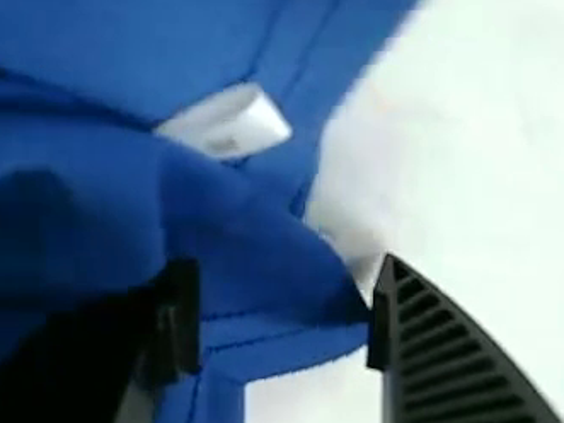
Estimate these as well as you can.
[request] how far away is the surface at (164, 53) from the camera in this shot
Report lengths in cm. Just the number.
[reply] 10.9
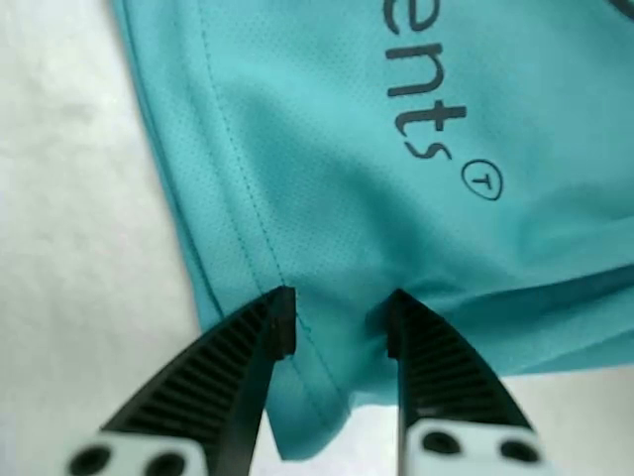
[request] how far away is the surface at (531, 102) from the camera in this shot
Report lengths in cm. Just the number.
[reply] 14.1
